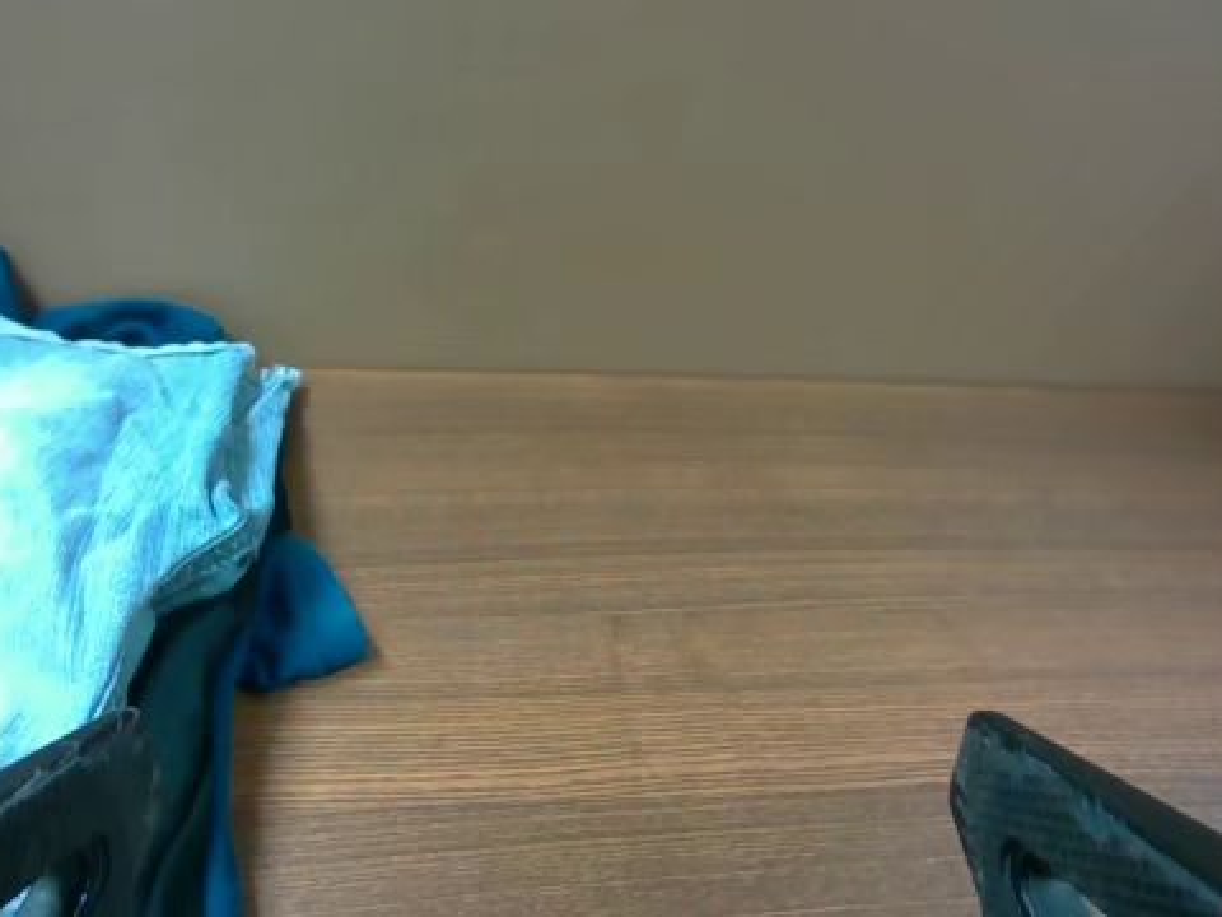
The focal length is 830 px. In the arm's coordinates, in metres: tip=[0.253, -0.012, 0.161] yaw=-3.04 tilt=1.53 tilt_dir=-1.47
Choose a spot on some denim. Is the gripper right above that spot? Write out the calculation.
Denim: at (8, 475)
Spot straight below the gripper: below the picture
Gap right in the picture ≈ -0.214 m
Gap up in the picture ≈ 0.217 m
Picture right, in the arm's axes = (cos(yaw), sin(yaw)) = (cos(-3.04), sin(-3.04)) = (-0.995, -0.101)
Picture up, in the arm's axes = (-sin(yaw), cos(yaw)) = (0.101, -0.995)
Move = gap right * picture right + gap up * picture up = -0.214 * (-0.995, -0.101) + 0.217 * (0.101, -0.995) = (0.235, -0.194) m
Target = tip + move = (0.253, -0.012) + (0.235, -0.194) = (0.488, -0.206) m
Distance to move = sqrt(0.235^2 + (-0.194)^2) = 0.305 m
Lined up (within 0.02 m)? 0.305 >= 0.02, so no
